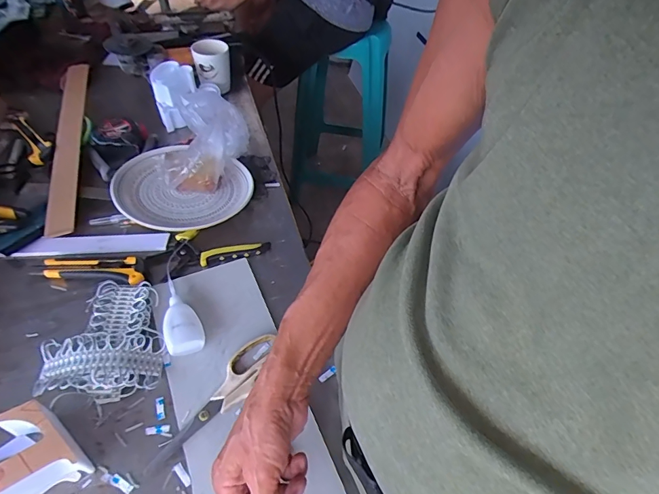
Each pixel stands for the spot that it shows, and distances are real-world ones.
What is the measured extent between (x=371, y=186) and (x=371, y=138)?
128.8cm

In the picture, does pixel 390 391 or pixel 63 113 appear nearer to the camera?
pixel 390 391

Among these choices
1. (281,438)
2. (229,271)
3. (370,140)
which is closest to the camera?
(281,438)

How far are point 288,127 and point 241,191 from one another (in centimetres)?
90.5

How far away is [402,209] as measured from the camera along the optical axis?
1.354 feet

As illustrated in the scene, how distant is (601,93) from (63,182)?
0.745 meters

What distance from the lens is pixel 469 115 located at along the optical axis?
0.309 metres

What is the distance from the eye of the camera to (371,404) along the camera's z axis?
281 mm

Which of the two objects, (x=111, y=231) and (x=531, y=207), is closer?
(x=531, y=207)

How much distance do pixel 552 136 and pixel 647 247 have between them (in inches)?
2.54

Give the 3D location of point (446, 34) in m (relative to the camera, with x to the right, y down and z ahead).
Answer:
(0.083, -0.149, 0.287)

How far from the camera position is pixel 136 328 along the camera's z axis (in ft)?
1.696

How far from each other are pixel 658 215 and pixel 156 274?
586 mm

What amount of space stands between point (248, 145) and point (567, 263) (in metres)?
0.657

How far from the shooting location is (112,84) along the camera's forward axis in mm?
873

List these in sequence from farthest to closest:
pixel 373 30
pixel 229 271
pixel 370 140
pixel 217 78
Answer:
1. pixel 370 140
2. pixel 373 30
3. pixel 217 78
4. pixel 229 271

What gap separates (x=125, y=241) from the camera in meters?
0.628

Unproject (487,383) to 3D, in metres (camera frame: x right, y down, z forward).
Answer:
(0.093, 0.079, 0.238)

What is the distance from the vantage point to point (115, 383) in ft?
1.550

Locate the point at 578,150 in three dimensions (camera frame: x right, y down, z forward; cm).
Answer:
(10.9, -4.2, 17.7)

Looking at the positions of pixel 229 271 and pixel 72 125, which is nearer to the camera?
pixel 229 271

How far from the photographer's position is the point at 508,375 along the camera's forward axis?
0.234 m

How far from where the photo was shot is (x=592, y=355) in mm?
195
